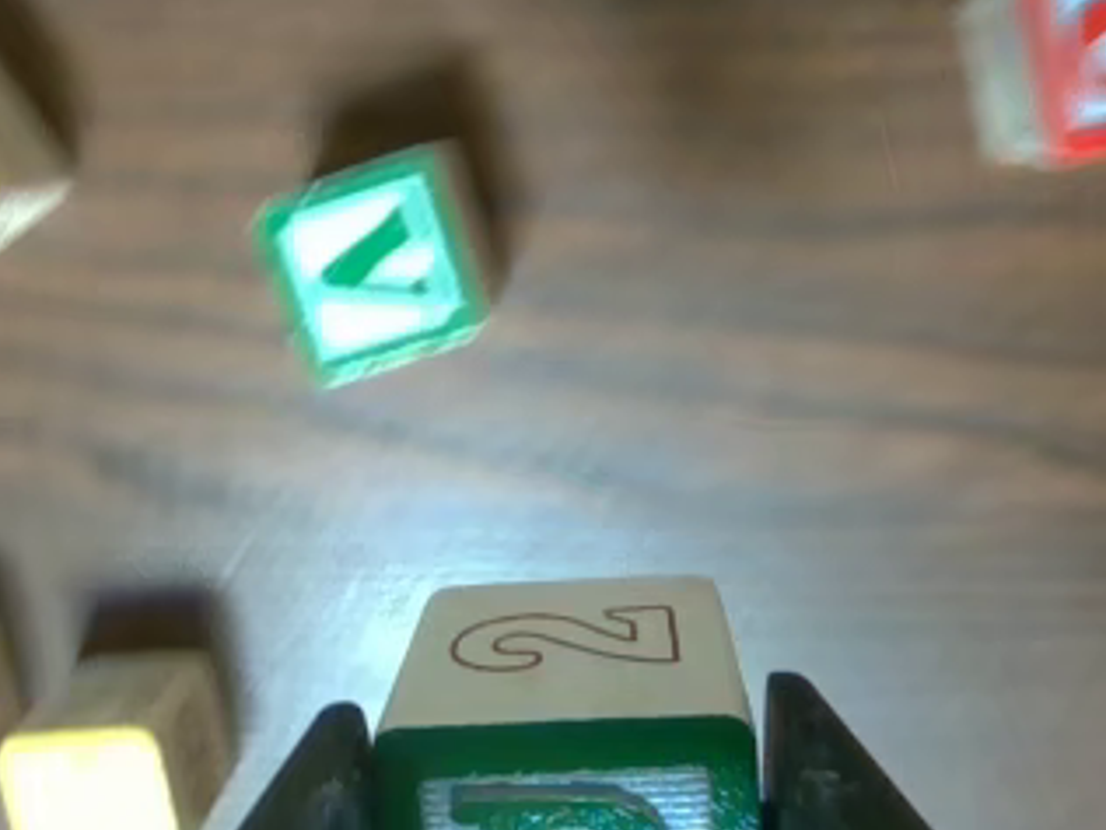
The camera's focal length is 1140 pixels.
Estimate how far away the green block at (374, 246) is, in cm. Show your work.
True span ≈ 3.1 cm
Edge pixels: (348, 174), (415, 358)
Span in the image = sqrt((415 - 348)^2 + (358 - 174)^2) = 196 px
Depth = focal length * true span / span in the image = 1140 * 3.1 / 196 = 18.0 cm
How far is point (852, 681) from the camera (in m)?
0.221
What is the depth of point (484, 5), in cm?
19.8
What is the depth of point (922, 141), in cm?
19.7
